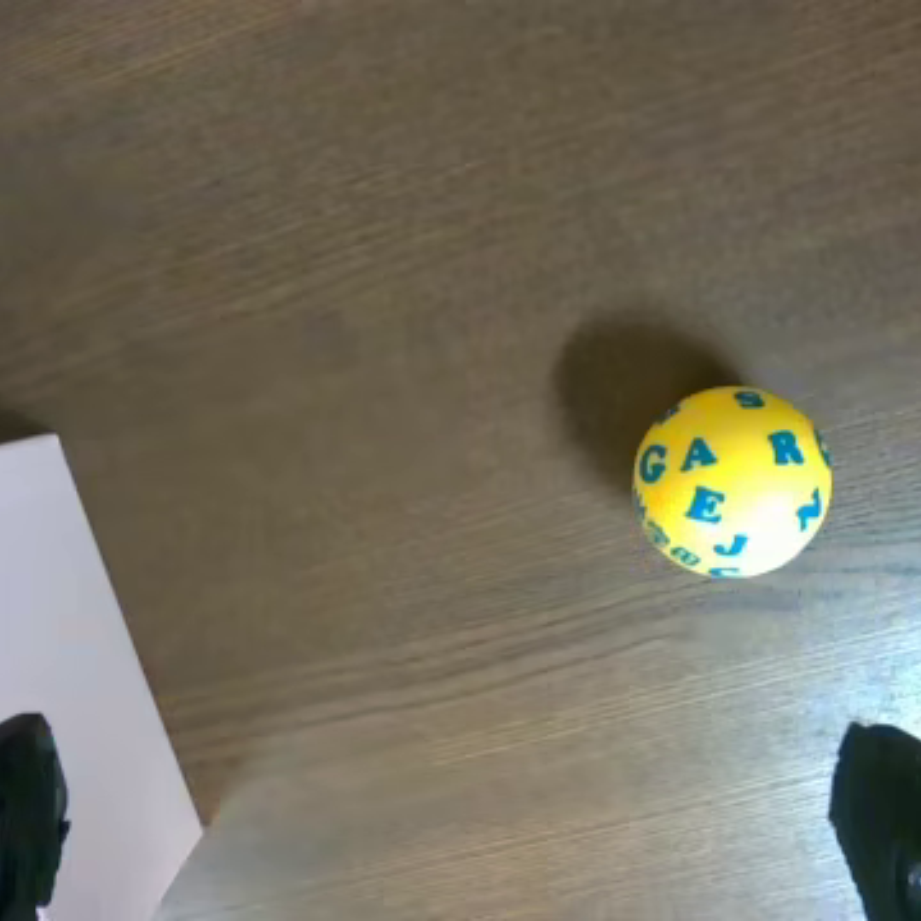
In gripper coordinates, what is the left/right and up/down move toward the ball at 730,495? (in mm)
Go 85 millimetres right and 48 millimetres down.
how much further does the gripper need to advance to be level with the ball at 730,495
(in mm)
Something like 162 millimetres.
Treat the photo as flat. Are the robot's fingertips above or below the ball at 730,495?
The robot's fingertips appear below the ball at 730,495 in the photo.
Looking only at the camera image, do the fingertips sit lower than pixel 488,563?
Yes.
